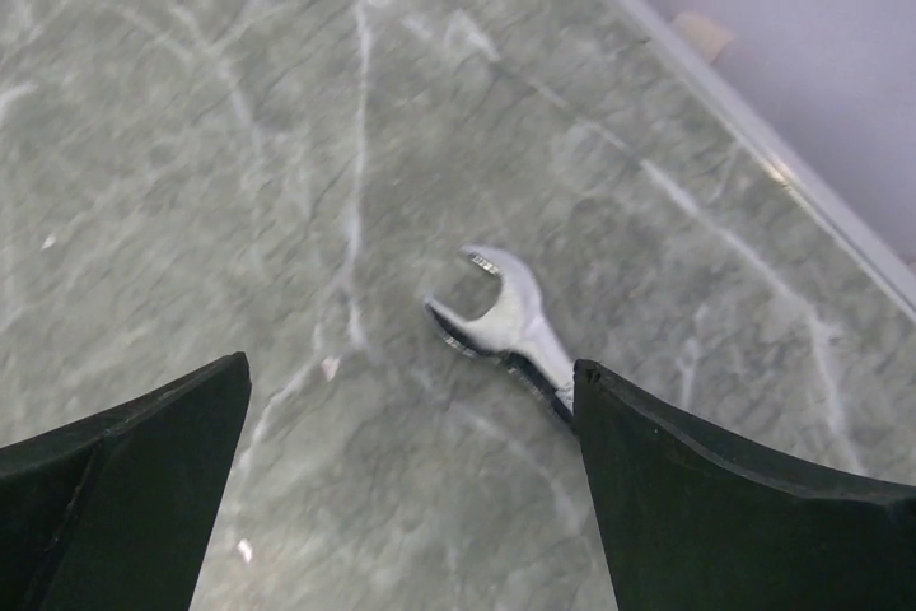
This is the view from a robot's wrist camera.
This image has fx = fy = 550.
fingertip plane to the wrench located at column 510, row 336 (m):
0.045
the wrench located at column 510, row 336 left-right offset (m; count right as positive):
0.037
